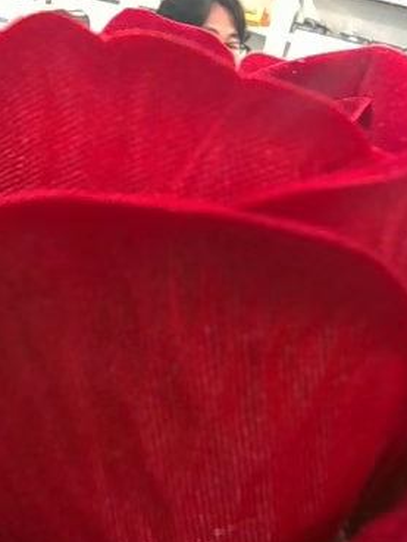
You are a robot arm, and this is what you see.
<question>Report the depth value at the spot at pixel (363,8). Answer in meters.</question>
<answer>Roughly 5.254 meters.</answer>
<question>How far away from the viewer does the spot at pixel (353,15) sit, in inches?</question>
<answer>Roughly 207.8 inches.</answer>
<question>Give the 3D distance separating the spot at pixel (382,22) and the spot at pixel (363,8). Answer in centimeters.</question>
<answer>Roughly 22.2 centimeters.</answer>
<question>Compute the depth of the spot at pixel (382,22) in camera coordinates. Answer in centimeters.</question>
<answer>Roughly 525.3 centimeters.</answer>
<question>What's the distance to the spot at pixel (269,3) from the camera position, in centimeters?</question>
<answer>Roughly 541.7 centimeters.</answer>
